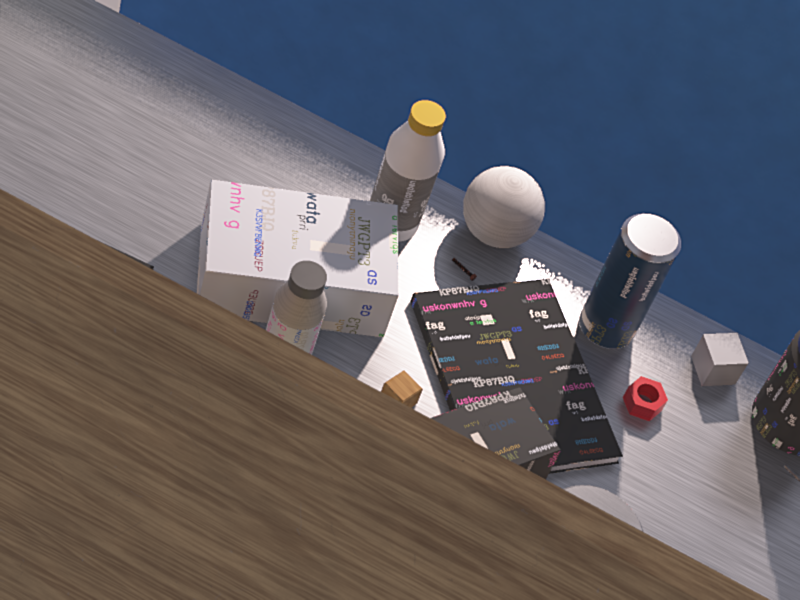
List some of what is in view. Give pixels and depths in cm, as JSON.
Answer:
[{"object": "bottle", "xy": [411, 166], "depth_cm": 166.9}, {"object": "book", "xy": [514, 353], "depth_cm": 168.3}]

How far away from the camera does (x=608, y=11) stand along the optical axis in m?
2.05

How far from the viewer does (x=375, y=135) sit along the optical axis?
232.8 centimetres

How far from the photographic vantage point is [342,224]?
1665 millimetres

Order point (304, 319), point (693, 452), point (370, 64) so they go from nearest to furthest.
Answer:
point (304, 319) < point (693, 452) < point (370, 64)

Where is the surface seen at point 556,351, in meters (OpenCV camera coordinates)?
(0.138, 0.045, 1.695)

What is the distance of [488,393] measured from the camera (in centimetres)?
165.0

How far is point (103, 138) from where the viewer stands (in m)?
1.75

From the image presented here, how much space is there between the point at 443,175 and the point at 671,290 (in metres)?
0.31

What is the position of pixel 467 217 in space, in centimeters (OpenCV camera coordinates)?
(6.1, -7.5, 174.0)

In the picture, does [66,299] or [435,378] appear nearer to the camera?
[66,299]

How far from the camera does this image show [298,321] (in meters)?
1.57

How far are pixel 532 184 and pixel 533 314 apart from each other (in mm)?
118

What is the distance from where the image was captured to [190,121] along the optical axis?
178.2 centimetres

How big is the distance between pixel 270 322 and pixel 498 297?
0.23m

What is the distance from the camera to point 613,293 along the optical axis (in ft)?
5.47

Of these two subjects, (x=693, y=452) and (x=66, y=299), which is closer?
(x=66, y=299)

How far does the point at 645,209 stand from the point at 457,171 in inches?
9.36
